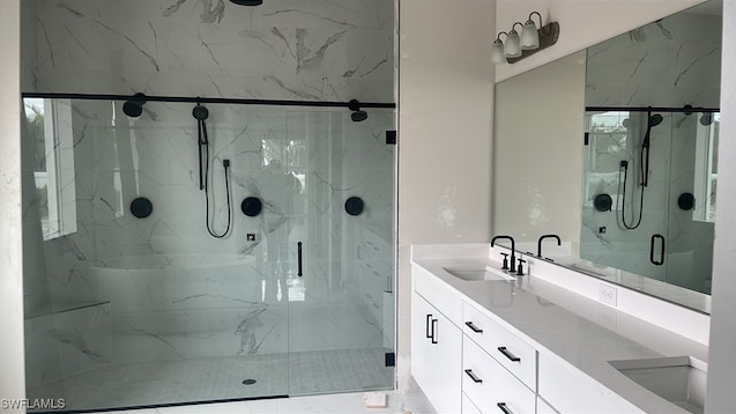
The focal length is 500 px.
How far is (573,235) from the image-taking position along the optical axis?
261 cm

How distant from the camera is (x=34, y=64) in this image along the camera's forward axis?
3.29 metres

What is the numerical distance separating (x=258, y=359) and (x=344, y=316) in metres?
0.73

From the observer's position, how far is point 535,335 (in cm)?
175

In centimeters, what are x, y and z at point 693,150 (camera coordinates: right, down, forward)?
(121, -21, 184)

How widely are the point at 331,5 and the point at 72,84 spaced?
2.04m

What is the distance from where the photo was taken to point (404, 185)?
3.32m

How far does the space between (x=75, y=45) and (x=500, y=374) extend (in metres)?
3.71

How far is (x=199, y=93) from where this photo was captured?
12.8 feet

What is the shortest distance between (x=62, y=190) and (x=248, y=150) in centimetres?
130

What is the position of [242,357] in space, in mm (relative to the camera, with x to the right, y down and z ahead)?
(-964, 1154, 3800)

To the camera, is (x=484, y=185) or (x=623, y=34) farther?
(x=484, y=185)

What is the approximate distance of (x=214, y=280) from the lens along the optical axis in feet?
12.9

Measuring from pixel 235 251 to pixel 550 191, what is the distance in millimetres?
2391

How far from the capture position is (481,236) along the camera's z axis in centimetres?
343

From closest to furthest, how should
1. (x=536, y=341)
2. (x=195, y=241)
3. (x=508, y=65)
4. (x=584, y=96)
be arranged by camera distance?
1. (x=536, y=341)
2. (x=584, y=96)
3. (x=508, y=65)
4. (x=195, y=241)

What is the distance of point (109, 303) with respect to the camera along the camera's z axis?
3.76 m

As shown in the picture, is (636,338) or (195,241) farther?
(195,241)

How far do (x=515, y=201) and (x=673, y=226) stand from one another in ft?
4.19

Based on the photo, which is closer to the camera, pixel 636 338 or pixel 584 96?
pixel 636 338

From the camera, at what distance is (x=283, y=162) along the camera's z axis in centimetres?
381

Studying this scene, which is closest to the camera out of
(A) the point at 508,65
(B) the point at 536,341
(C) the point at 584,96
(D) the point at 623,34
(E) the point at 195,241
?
(B) the point at 536,341

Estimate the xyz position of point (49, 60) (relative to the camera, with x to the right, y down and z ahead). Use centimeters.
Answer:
(-226, -104, 352)
